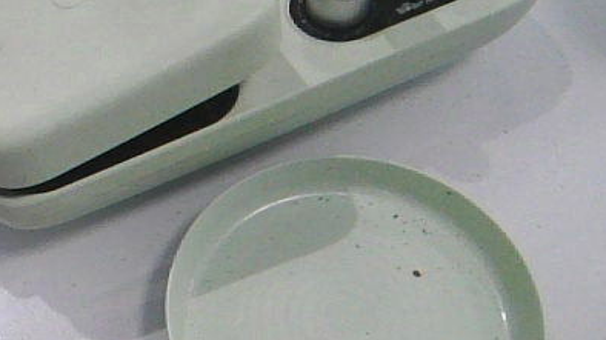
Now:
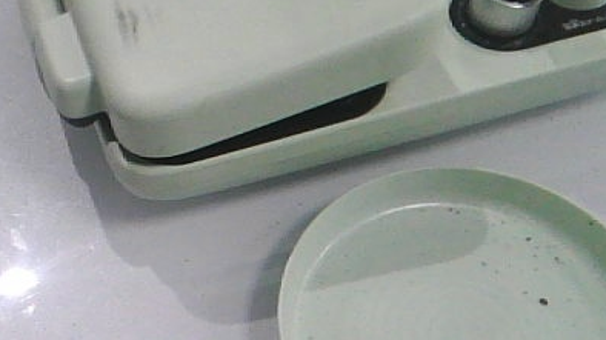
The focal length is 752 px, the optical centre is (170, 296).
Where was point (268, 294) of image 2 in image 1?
[157, 306]
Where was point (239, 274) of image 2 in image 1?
[127, 290]
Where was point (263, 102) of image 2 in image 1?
[117, 120]
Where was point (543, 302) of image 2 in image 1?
[416, 274]
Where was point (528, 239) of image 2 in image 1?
[395, 216]
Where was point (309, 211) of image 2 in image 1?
[188, 218]
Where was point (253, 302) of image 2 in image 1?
[143, 316]
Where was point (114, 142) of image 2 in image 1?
out of view
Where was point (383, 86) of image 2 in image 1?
[236, 89]
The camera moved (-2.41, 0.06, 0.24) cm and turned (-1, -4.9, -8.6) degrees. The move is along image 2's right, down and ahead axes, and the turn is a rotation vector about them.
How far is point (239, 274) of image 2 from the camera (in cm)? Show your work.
Match in image 1: (127, 290)
Lens distortion: small
With the camera's turn undone = (127, 290) rotated by (1, 4.9, 8.6) degrees = (193, 275)
Parallax in x = 193 - 239 = -46 px
Pixels from centre = 193 - 170 = 23 px
Depth = (focal length * move right - pixels from centre * move ahead) / parallax = (752 * (-2.41) - 23 * 0.24) / (-46) = (-1812.32 - 5.52) / (-46) = -1817.84 / (-46) = 39.5 cm
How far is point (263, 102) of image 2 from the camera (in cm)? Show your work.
Match in image 1: (117, 120)
Lens distortion: small
With the camera's turn undone = (117, 120) rotated by (1, 4.9, 8.6) degrees = (209, 105)
Parallax in x = 209 - 263 = -54 px
Pixels from centre = 209 - 170 = 39 px
Depth = (focal length * move right - pixels from centre * move ahead) / parallax = (752 * (-2.41) - 39 * 0.24) / (-54) = (-1812.32 - 9.36) / (-54) = -1821.68 / (-54) = 33.7 cm
